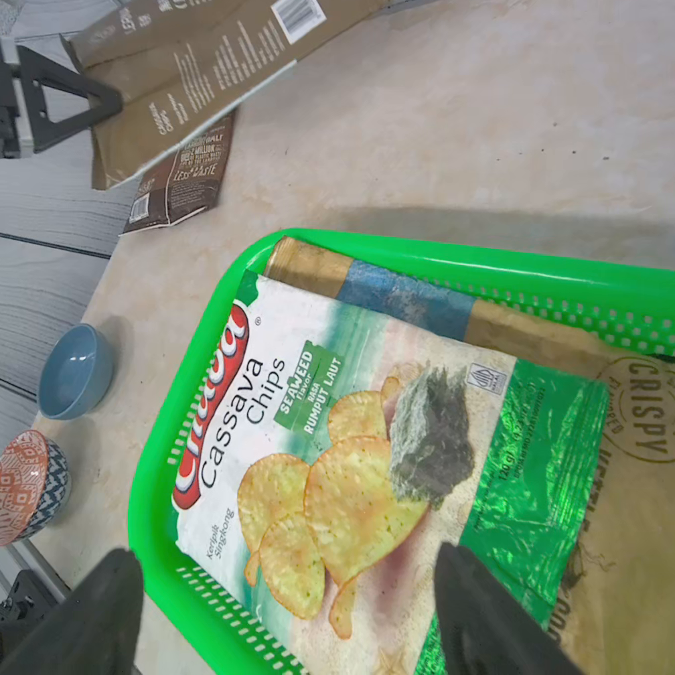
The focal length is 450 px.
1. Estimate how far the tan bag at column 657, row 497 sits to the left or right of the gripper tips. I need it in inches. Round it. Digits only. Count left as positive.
-6
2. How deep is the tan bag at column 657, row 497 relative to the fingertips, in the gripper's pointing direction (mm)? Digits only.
72
